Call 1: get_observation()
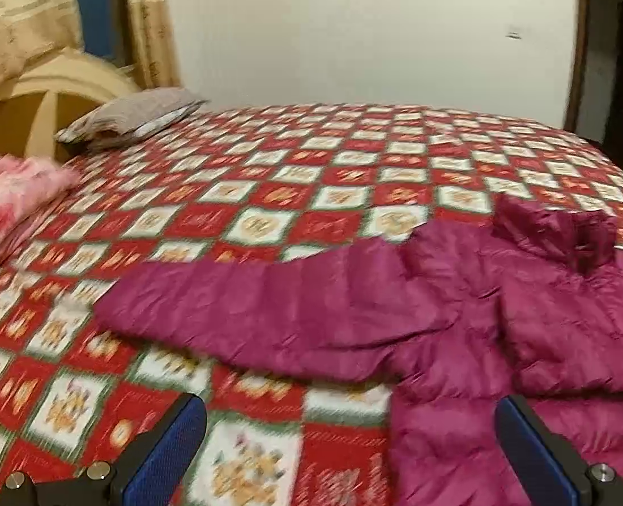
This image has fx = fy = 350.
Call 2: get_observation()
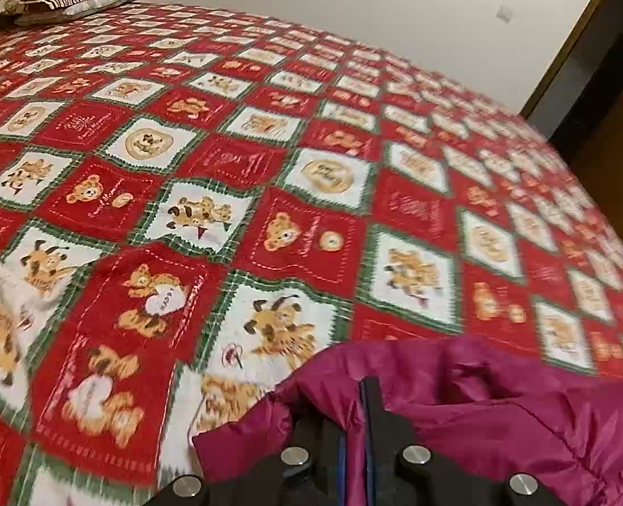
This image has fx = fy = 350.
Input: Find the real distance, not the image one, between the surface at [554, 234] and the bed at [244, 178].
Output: ~43.1cm
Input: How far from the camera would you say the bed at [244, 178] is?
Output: ~29.5cm
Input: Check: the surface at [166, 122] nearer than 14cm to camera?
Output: No
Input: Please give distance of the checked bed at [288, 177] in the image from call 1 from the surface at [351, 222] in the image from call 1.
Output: ~20.2cm
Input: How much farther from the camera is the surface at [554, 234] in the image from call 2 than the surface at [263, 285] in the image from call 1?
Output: 8.5cm
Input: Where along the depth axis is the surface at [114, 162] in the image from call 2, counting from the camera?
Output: ~26.7cm
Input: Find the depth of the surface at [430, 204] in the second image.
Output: ~34.9cm
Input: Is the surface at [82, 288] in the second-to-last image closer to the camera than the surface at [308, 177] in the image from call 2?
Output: No
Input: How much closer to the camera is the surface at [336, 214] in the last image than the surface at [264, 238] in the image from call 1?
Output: 15.1cm
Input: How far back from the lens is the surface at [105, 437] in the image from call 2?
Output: ~13.1cm
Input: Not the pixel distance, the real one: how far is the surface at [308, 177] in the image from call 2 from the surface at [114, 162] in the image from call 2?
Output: ~18.0cm
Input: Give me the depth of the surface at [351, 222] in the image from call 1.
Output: ~45.4cm
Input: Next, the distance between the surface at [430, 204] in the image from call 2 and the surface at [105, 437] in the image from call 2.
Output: ~34.2cm
